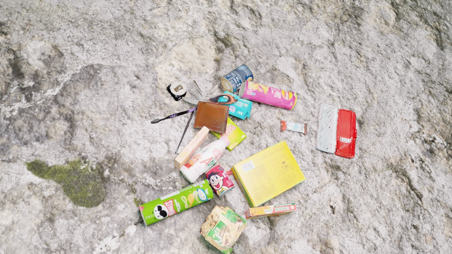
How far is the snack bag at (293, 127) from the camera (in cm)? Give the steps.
Edge pixels: (280, 125), (307, 129)
True size ~ 10.2 cm
Apparent size = sqrt((307 - 280)**2 + (129 - 125)**2) = 27 px
Focal length ~ 320 px
Depth = focal length * true size / apparent size = 320 * 10.2 / 27 = 120.9 cm
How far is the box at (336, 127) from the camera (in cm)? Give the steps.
Edge pixels: (336, 107), (336, 155)
True size ~ 18.4 cm
Apparent size = 155 - 107 = 48 px
Depth = focal length * true size / apparent size = 320 * 18.4 / 48 = 122.7 cm
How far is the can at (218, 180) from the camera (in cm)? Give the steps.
Edge pixels: (211, 168), (227, 192)
True size ~ 9.7 cm
Apparent size = sqrt((227 - 211)**2 + (192 - 168)**2) = 29 px
Depth = focal length * true size / apparent size = 320 * 9.7 / 29 = 107.0 cm
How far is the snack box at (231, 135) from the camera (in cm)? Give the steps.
Edge pixels: (211, 131), (230, 151)
True size ~ 10.3 cm
Apparent size = sqrt((230 - 211)**2 + (151 - 131)**2) = 28 px
Depth = focal length * true size / apparent size = 320 * 10.3 / 28 = 117.7 cm
